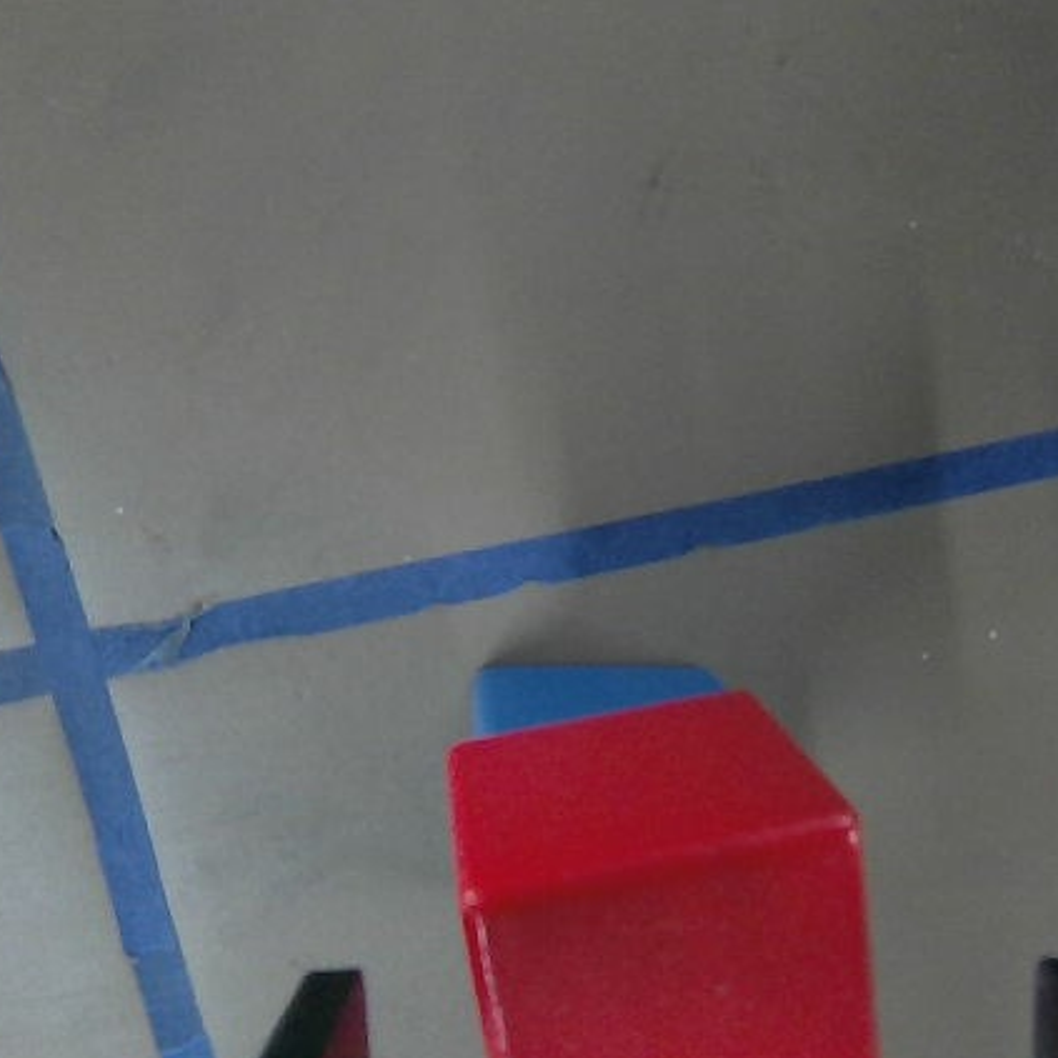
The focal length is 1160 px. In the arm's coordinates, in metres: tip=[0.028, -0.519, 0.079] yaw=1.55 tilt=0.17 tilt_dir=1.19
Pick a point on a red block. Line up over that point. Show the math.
Red block: at (661, 869)
Where the gripper would land: (693, 994)
Gap right in the image: about -0.008 m
Gap up in the image: about 0.026 m
Image right, in the arm's axes = (cos(yaw), sin(yaw)) = (cos(1.55), sin(1.55)) = (0.021, 1.000)
Image up, in the arm's axes = (-sin(yaw), cos(yaw)) = (-1.000, 0.021)
Move = gap right * image right + gap up * image up = -0.008 * (0.021, 1.000) + 0.026 * (-1.000, 0.021) = (-0.026, -0.007) m
Target = tip + move = (0.028, -0.519) + (-0.026, -0.007) = (0.002, -0.526) m
Length of the move = sqrt((-0.026)^2 + (-0.007)^2) = 0.027 m
Lined up already (within 0.02 m)? 0.027 >= 0.02, so no
